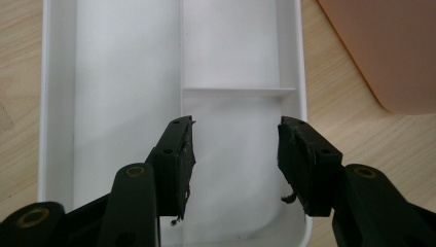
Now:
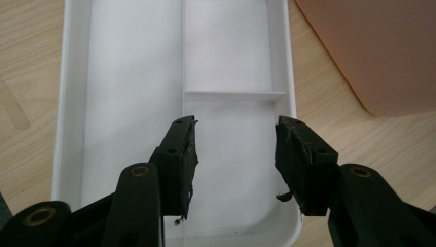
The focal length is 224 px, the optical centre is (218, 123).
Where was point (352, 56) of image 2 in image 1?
[370, 46]
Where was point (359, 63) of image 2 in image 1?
[378, 54]
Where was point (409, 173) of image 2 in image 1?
[425, 174]
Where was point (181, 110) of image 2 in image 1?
[179, 108]
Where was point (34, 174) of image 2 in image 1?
[21, 178]
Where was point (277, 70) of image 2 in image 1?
[285, 62]
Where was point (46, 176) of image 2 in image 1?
[35, 180]
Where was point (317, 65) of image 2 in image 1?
[329, 56]
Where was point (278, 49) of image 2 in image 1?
[287, 39]
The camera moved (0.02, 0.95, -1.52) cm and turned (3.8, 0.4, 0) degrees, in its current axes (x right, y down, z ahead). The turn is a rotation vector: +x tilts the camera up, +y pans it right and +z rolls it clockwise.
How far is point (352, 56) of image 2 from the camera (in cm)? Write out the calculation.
In image 1: (370, 46)
Lens distortion: small
Without the rotation = (370, 46) rotated by (-3.8, -0.4, 0) degrees = (365, 63)
Shift in x = 365 − 352 = 13 px
Pixels from centre = 365 − 218 = 147 px
Depth = (focal length × move right − pixels from centre × move ahead) ÷ shift = (224 × 0.02 − 147 × (-1.52)) ÷ 13 = (4.48 − (-223.44)) ÷ 13 = 227.92 ÷ 13 = 17.5 cm
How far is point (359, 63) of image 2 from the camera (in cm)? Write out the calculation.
In image 1: (378, 54)
Lens distortion: small
Without the rotation = (378, 54) rotated by (-3.8, -0.4, 0) degrees = (373, 70)
Shift in x = 373 − 359 = 14 px
Pixels from centre = 373 − 218 = 155 px
Depth = (focal length × move right − pixels from centre × move ahead) ÷ shift = (224 × 0.02 − 155 × (-1.52)) ÷ 14 = (4.48 − (-235.6)) ÷ 14 = 240.08 ÷ 14 = 17.1 cm
